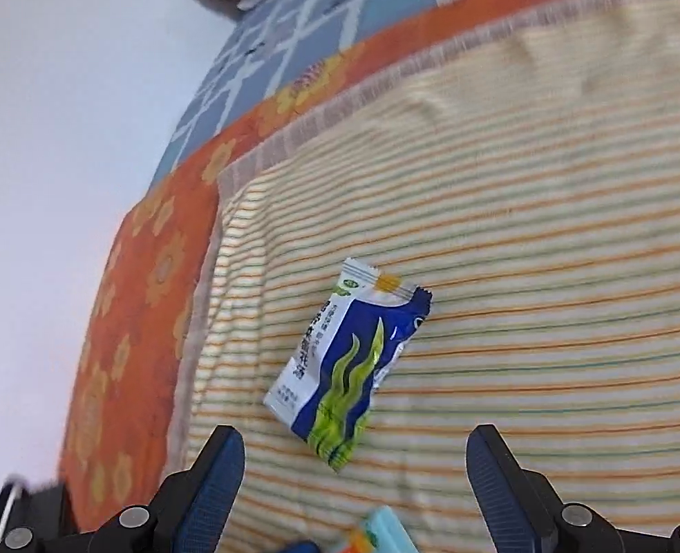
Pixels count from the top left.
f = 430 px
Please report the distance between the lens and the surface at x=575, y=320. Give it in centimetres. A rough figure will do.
About 16 centimetres
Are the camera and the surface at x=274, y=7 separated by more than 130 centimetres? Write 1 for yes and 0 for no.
0
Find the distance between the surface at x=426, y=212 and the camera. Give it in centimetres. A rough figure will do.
About 24 centimetres
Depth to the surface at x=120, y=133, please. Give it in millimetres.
About 868 millimetres
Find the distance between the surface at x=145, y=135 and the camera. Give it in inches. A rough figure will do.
About 36 inches
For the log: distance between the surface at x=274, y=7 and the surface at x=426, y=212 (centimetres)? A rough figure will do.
About 96 centimetres
